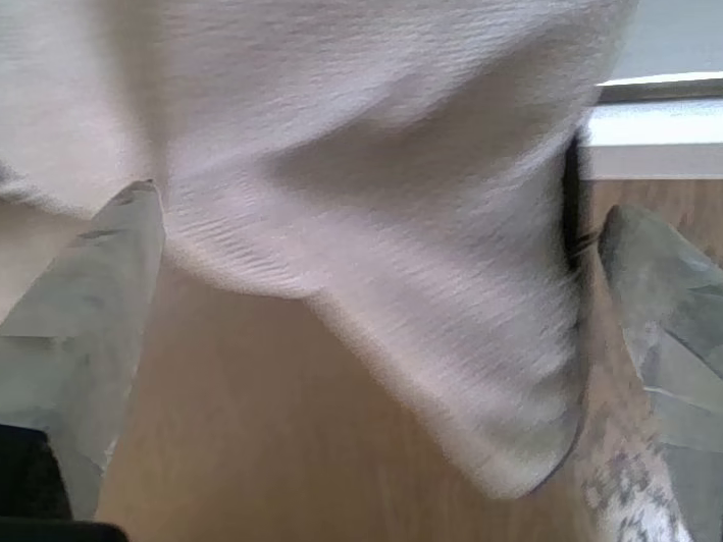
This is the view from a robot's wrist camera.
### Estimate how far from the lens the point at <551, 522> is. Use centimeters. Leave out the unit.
39.2

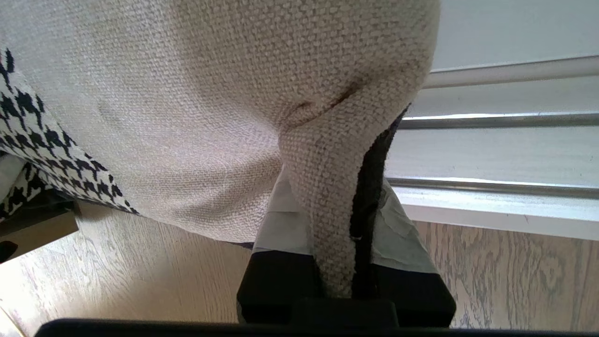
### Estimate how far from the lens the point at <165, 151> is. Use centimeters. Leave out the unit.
13.8

